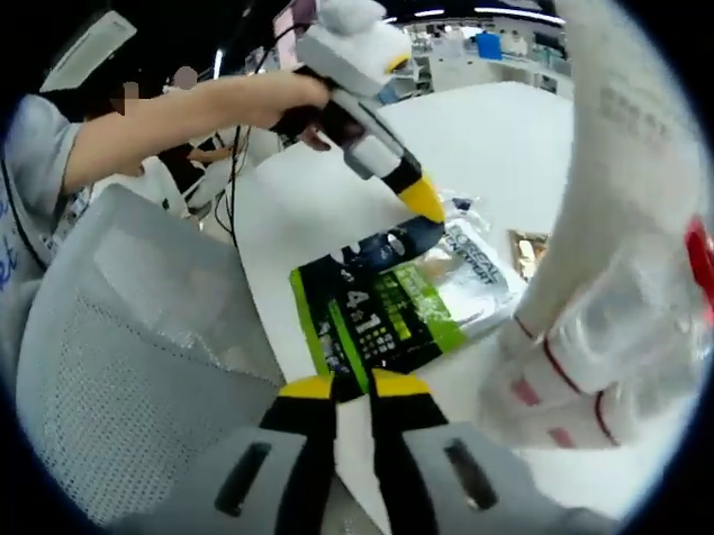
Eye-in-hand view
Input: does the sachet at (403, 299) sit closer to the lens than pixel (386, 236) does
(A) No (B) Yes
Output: B
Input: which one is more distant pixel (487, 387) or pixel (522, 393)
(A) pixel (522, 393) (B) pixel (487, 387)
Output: B
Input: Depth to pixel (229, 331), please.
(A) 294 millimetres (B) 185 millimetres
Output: B
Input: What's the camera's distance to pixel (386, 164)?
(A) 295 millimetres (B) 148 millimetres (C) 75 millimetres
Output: B
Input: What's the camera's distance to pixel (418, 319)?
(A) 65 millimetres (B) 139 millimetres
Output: B
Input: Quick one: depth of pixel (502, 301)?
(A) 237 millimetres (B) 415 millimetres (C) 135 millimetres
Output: C
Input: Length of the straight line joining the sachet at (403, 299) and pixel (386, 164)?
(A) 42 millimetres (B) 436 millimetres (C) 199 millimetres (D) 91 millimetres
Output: D
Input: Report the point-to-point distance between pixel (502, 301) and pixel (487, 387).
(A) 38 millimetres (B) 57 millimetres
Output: B
